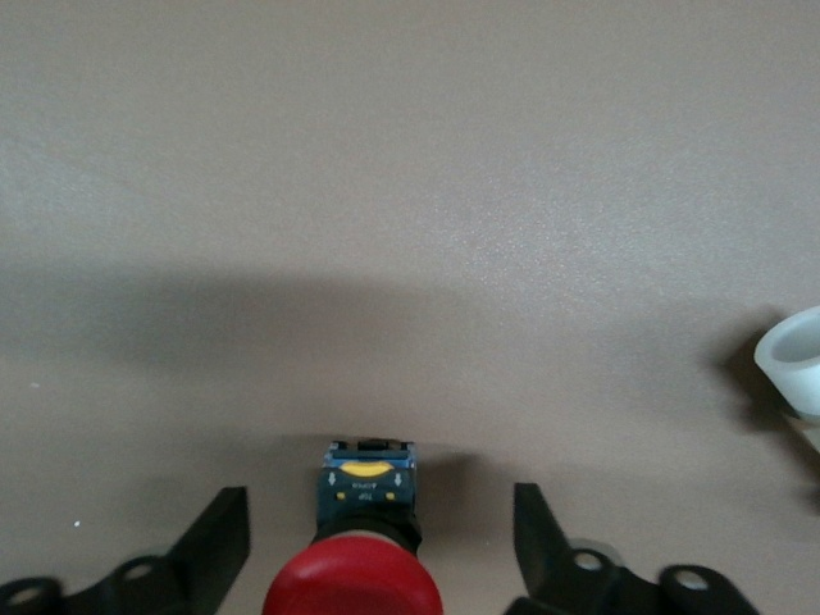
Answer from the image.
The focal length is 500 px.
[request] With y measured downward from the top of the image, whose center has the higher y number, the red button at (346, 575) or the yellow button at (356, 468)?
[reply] the red button
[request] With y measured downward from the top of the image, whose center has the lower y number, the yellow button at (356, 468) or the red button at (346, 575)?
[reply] the yellow button
